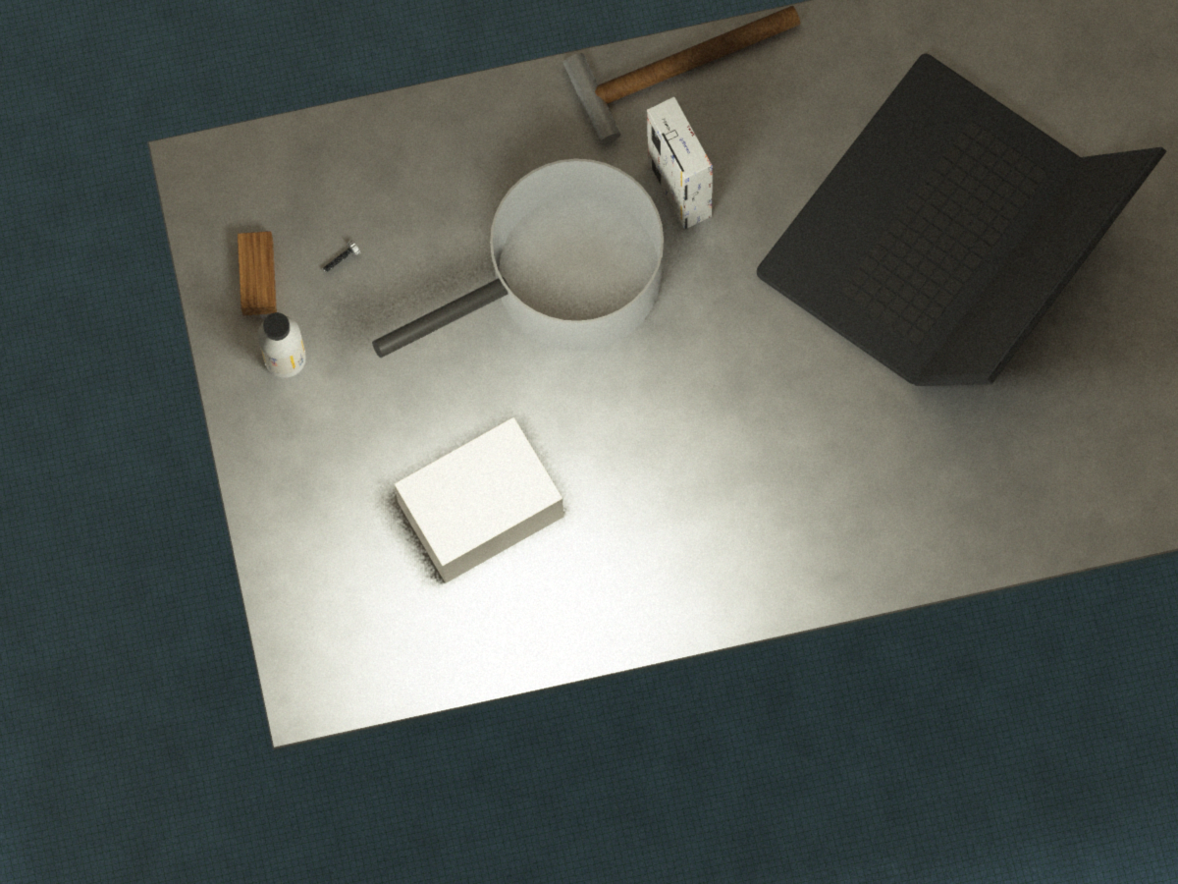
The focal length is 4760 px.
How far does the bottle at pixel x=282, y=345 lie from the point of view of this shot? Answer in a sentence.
It's about 5.47 m away.
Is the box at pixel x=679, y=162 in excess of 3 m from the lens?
yes
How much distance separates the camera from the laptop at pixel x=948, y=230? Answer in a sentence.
Its depth is about 5.58 m.
